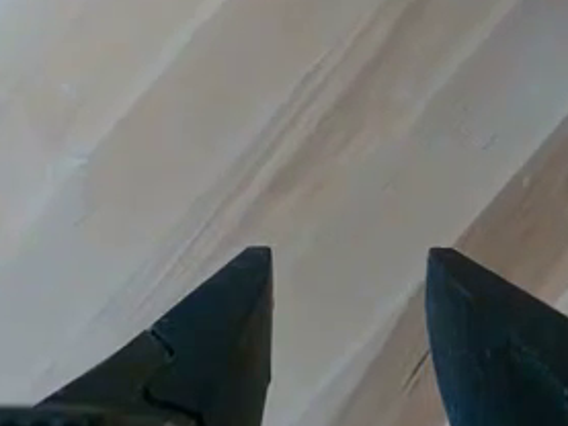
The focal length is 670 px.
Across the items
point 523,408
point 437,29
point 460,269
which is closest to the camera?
point 523,408

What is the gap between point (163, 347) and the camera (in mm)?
72

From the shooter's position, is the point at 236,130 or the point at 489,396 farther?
the point at 236,130

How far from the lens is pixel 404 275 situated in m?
0.264

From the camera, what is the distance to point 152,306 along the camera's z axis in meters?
0.274

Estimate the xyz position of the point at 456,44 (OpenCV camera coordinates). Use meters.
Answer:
(0.069, -0.068, 0.261)

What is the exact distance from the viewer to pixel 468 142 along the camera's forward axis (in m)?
0.261

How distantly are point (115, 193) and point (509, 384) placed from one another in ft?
0.730

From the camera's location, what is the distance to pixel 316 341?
0.877ft

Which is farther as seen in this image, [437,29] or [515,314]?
[437,29]

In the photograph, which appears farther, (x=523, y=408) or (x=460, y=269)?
(x=460, y=269)

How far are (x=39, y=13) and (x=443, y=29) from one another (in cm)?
17.0

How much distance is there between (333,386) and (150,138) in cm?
12.4

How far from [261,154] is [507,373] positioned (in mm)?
200

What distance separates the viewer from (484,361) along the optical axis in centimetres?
8.3

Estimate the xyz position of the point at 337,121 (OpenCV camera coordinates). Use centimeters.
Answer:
(2.2, -3.7, 26.6)

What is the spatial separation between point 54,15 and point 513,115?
0.195 m

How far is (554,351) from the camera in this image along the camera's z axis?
0.072m

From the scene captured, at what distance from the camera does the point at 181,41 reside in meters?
0.272

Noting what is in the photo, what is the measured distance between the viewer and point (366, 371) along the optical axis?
10.45 inches

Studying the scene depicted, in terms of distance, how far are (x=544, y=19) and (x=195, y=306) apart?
0.745 ft

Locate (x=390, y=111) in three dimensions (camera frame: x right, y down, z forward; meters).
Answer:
(0.043, -0.041, 0.264)

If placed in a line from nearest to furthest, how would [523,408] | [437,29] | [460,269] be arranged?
[523,408] < [460,269] < [437,29]
